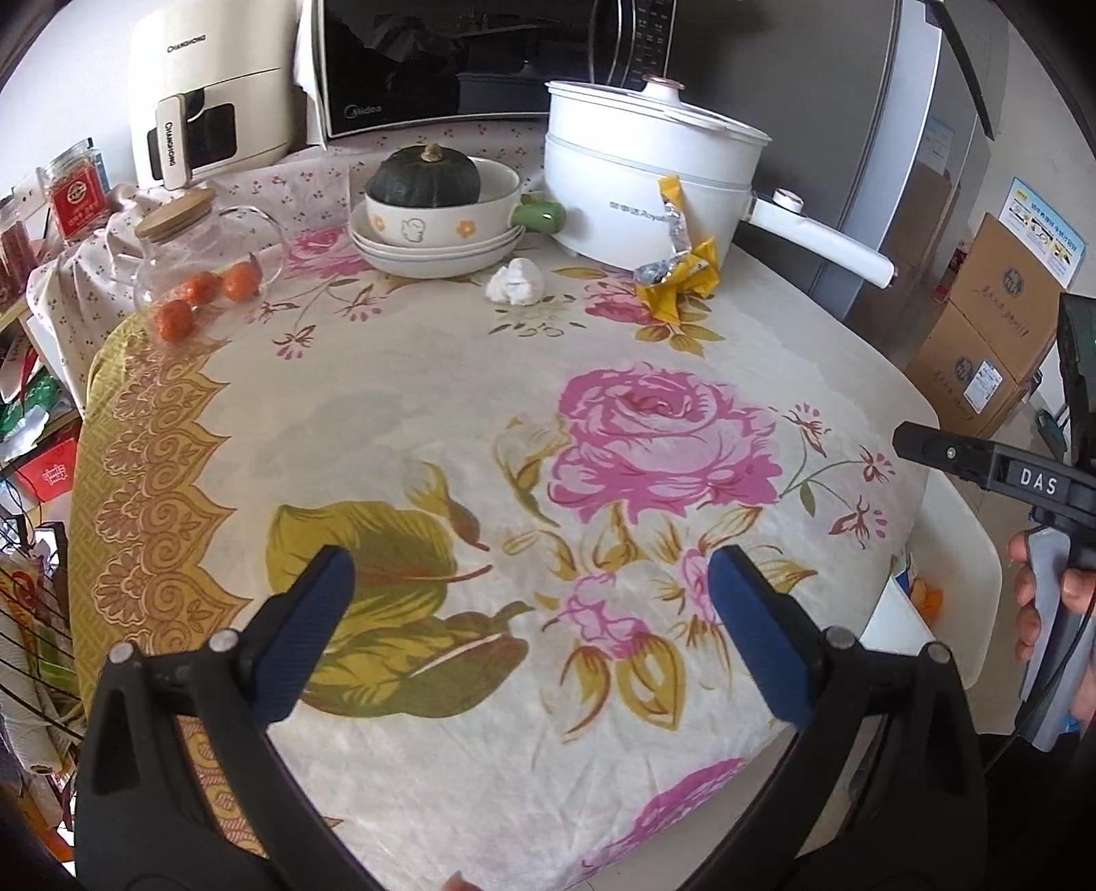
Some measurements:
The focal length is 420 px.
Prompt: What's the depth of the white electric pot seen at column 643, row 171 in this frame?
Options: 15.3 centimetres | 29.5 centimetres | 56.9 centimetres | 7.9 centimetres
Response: 29.5 centimetres

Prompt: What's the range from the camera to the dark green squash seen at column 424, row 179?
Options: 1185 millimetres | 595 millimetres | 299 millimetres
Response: 299 millimetres

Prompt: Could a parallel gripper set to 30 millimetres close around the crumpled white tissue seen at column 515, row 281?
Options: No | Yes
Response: No

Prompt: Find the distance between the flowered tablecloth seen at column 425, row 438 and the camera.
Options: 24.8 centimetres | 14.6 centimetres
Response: 24.8 centimetres

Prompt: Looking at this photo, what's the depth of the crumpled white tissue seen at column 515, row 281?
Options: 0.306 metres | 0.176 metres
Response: 0.306 metres

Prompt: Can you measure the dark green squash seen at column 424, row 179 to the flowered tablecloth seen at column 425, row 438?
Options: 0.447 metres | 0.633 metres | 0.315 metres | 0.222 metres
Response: 0.222 metres

